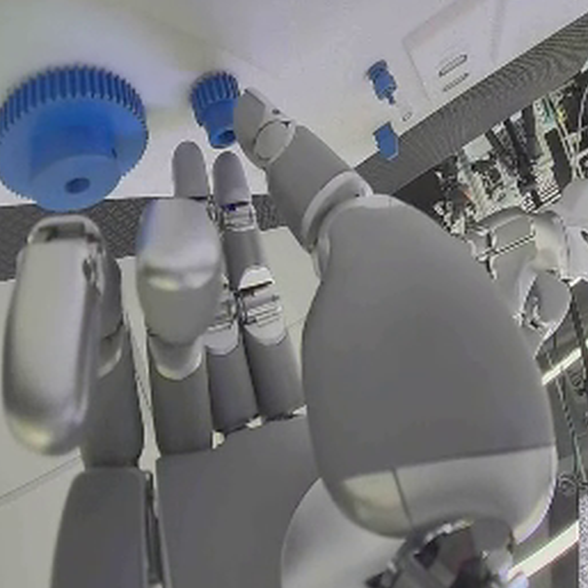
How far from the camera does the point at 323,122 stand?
199mm

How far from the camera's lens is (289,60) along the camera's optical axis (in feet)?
0.402

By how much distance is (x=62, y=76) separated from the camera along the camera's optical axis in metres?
0.069

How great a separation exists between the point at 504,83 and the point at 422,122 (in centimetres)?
13.3

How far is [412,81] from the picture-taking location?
0.642ft

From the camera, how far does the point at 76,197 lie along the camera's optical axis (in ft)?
0.329

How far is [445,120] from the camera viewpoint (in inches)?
13.16

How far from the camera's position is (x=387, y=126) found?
0.258m

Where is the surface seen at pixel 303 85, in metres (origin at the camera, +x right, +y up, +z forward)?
(0.004, 0.088, 0.149)

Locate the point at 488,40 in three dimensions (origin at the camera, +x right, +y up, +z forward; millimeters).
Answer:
(147, 149, 170)

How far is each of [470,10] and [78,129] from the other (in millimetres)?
205

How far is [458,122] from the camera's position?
364 millimetres

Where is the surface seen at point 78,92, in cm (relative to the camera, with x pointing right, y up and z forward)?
(-6.7, 4.6, 7.3)

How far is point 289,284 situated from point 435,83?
3.138 feet

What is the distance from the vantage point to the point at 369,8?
110 mm

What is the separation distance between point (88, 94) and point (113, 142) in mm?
23
